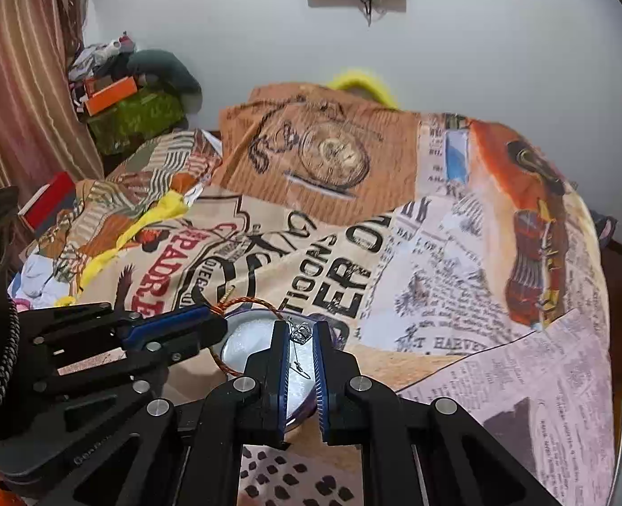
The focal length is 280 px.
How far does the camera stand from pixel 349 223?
1.358 ft

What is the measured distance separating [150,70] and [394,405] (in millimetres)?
1601

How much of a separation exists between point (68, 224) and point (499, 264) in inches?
40.40

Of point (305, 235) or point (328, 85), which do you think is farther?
point (328, 85)

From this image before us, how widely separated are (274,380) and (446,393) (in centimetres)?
14.5

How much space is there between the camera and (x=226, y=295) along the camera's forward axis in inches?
10.10

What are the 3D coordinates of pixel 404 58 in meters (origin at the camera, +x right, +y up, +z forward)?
(0.412, 0.834, 0.926)

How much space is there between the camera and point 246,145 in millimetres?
451

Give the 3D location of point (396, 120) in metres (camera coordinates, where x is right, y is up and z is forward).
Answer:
(0.198, 0.304, 0.563)

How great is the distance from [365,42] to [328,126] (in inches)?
32.82

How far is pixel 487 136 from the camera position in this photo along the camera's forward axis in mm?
481

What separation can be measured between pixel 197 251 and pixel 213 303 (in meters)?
0.08

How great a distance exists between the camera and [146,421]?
0.06 metres

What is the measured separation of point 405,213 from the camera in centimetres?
31.0

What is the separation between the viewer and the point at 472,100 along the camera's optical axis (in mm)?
942

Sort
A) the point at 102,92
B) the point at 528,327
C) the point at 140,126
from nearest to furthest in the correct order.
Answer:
the point at 528,327, the point at 102,92, the point at 140,126

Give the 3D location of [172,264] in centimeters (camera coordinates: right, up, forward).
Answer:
(-15.3, -1.2, 27.9)

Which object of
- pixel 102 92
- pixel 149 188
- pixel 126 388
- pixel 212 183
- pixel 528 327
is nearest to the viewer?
pixel 126 388

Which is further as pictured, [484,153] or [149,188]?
[149,188]

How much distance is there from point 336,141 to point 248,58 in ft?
3.51

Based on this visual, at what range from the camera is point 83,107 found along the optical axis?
975 millimetres

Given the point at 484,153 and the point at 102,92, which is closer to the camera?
the point at 484,153

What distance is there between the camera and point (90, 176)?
1257 mm
